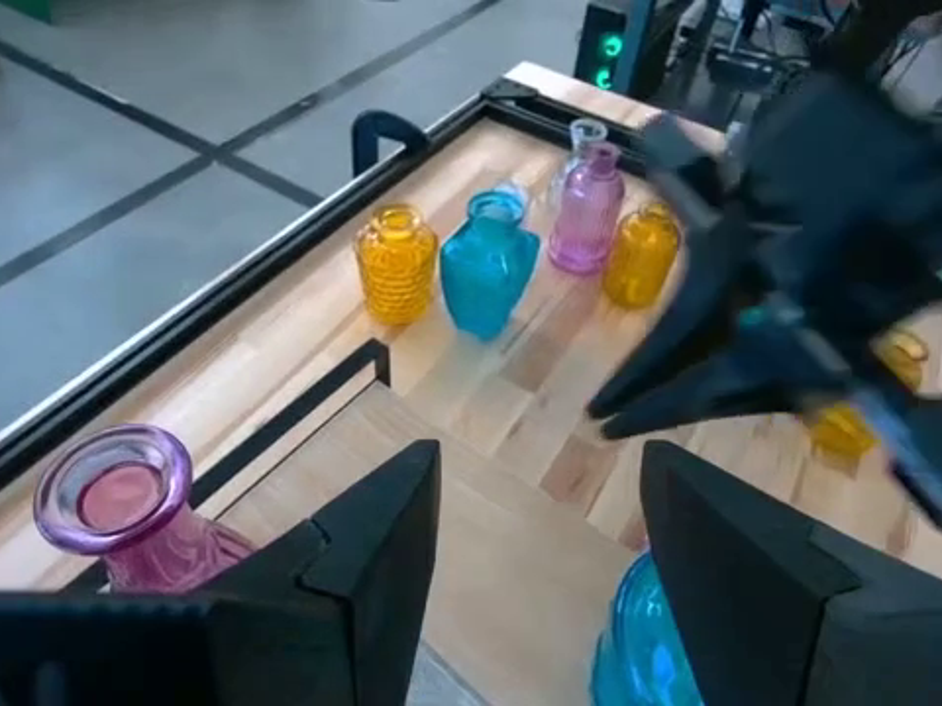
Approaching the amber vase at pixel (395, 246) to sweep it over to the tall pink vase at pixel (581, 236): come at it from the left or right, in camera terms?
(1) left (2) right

(1) left

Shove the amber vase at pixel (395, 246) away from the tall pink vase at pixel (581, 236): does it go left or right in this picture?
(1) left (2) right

(1) left

